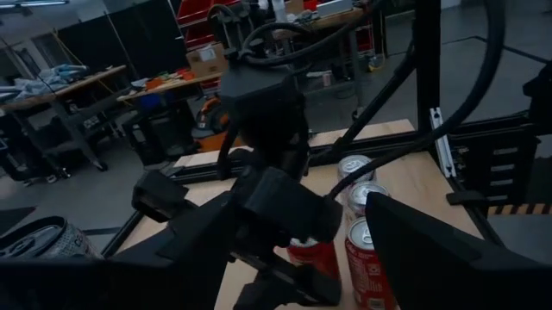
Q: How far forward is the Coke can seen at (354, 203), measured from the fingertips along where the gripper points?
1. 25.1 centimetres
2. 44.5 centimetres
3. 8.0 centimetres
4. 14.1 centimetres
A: 1.
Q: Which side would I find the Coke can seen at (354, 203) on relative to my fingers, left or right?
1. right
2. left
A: 1.
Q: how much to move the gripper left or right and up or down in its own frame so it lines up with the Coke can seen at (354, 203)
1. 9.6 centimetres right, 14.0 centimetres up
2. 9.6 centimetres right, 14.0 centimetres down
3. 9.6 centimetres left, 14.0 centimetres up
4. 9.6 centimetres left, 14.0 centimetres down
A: 2.
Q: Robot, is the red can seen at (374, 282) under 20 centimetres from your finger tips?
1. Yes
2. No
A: 2.
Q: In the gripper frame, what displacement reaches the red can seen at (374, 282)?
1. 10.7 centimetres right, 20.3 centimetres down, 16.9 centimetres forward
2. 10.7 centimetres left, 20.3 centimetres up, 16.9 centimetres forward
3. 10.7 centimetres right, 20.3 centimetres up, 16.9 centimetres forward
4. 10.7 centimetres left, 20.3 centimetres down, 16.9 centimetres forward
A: 1.
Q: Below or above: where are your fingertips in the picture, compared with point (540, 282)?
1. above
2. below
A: 1.
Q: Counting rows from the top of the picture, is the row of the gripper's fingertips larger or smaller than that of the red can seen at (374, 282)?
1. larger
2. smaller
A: 2.
